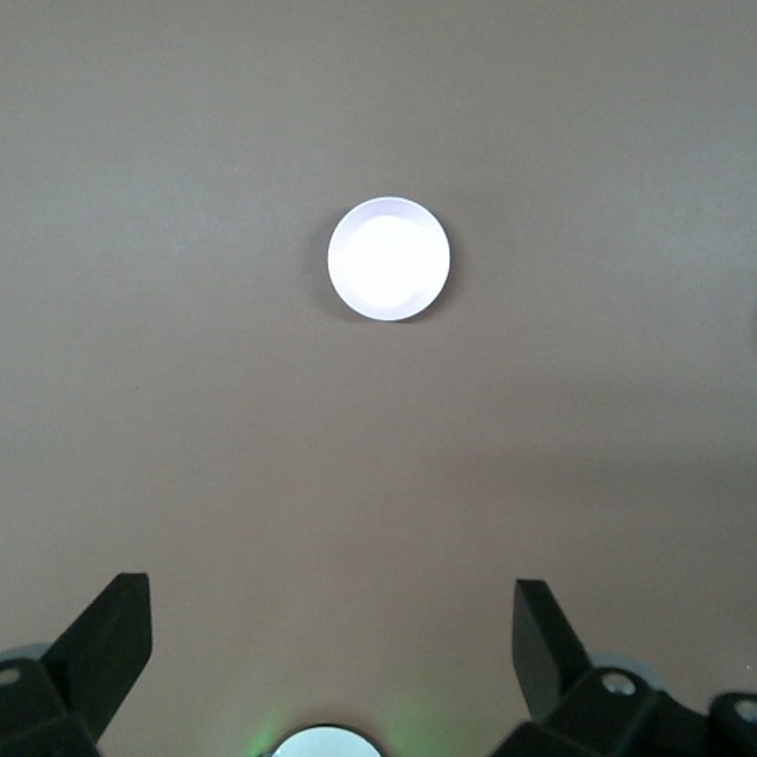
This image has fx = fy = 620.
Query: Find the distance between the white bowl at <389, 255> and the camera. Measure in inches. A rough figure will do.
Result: 26 in.
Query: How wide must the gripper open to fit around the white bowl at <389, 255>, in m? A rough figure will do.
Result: 0.12 m.
